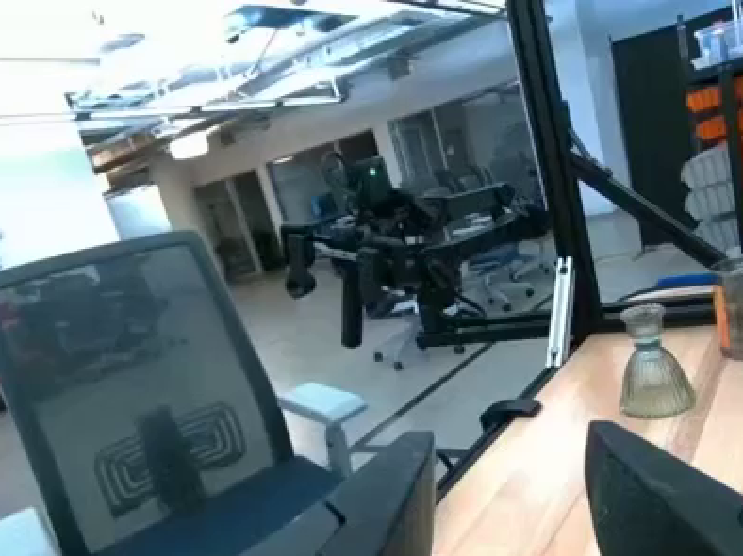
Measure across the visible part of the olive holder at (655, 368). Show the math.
Actual size ≈ 10.1 cm
Edges: (658, 304), (658, 417)
Size in pixels = 417 - 304 = 113 px
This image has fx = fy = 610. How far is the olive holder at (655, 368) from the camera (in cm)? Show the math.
Distance = focal length · actual size / size in pixels = 610 · 10.1 / 113 = 54.5 cm
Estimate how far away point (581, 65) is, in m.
4.022
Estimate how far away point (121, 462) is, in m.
1.201
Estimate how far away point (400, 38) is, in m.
4.656
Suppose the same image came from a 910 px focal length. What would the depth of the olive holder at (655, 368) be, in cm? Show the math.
Distance = focal length · actual size / size in pixels = 910 · 10.1 / 113 = 81.3 cm
